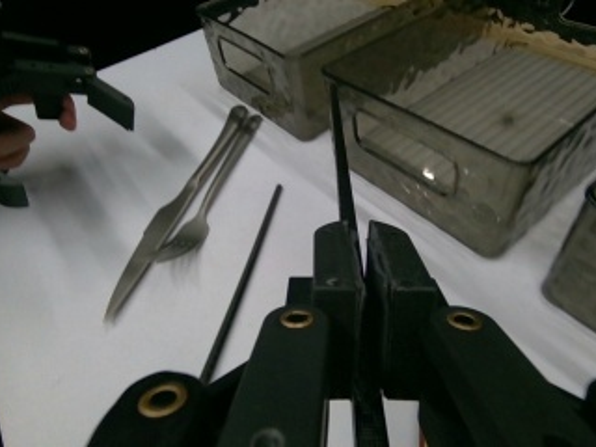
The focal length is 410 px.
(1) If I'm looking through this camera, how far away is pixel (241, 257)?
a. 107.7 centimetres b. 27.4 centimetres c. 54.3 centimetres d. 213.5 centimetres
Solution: b. 27.4 centimetres
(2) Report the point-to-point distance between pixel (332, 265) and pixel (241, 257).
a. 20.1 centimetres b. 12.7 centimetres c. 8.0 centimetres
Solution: a. 20.1 centimetres
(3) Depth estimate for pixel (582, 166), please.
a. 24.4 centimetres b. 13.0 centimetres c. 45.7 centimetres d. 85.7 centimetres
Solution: a. 24.4 centimetres
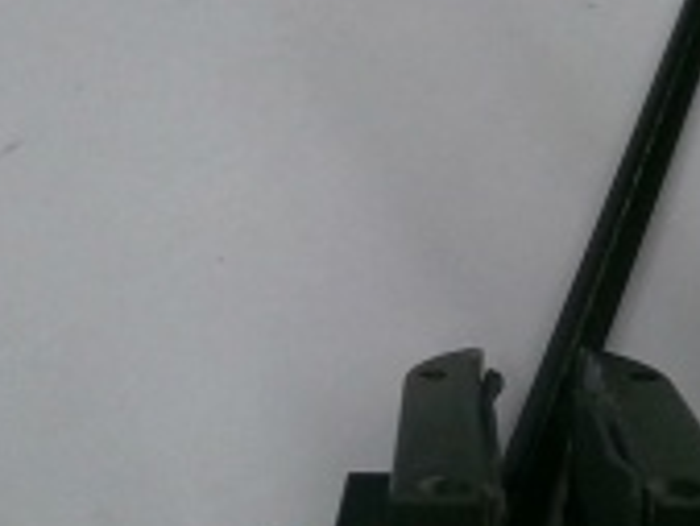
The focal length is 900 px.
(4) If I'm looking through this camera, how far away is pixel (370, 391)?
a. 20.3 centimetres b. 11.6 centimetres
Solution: b. 11.6 centimetres
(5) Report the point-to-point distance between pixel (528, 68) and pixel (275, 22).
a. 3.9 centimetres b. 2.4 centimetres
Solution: a. 3.9 centimetres
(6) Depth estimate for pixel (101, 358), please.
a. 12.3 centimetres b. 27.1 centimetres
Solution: a. 12.3 centimetres
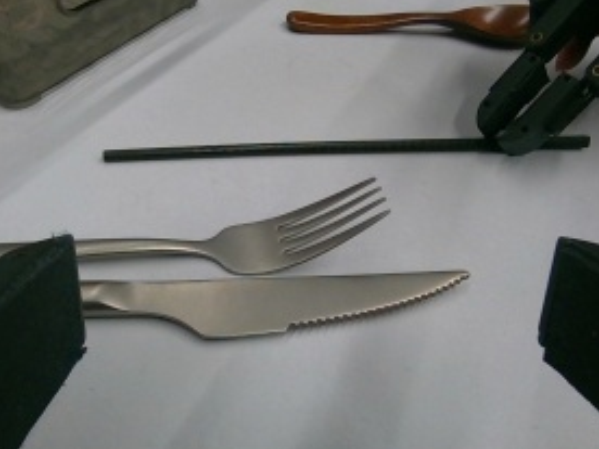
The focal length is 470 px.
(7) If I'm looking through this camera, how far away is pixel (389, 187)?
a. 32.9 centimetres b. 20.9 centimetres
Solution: b. 20.9 centimetres
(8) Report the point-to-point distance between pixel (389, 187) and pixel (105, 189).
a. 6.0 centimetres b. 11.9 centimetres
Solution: b. 11.9 centimetres
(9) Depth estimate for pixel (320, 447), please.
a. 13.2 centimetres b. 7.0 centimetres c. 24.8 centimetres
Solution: a. 13.2 centimetres
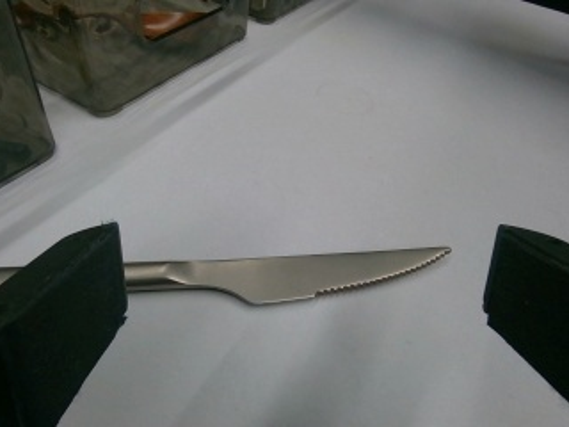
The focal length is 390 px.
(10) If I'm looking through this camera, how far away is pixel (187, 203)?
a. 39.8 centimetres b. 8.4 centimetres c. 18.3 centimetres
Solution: c. 18.3 centimetres
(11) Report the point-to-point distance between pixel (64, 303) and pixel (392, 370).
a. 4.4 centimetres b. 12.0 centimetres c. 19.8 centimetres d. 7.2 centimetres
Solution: b. 12.0 centimetres
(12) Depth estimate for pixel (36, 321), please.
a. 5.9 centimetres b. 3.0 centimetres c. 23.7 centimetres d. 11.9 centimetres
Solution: a. 5.9 centimetres
